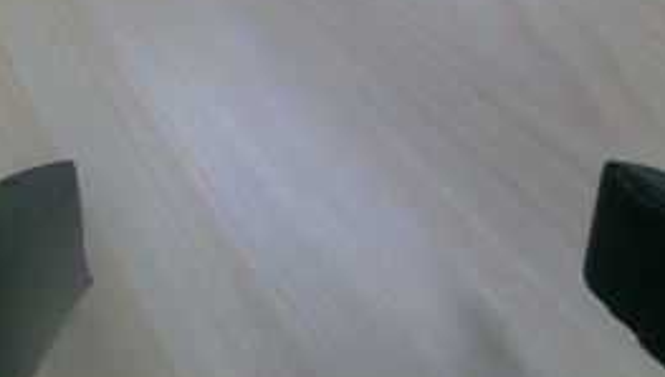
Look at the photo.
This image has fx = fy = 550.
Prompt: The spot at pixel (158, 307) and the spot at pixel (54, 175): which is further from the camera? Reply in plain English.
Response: The spot at pixel (158, 307) is more distant.

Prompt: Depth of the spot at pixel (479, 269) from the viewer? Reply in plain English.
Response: 5.6 inches from the camera.

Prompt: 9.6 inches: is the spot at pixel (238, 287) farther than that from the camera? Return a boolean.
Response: false

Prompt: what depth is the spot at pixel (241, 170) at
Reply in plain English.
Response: Approximately 6.1 inches.

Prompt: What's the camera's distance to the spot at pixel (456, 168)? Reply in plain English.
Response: About 6.1 inches from the camera.

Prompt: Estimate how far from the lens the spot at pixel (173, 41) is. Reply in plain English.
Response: The camera is 6.9 inches from the spot at pixel (173, 41).

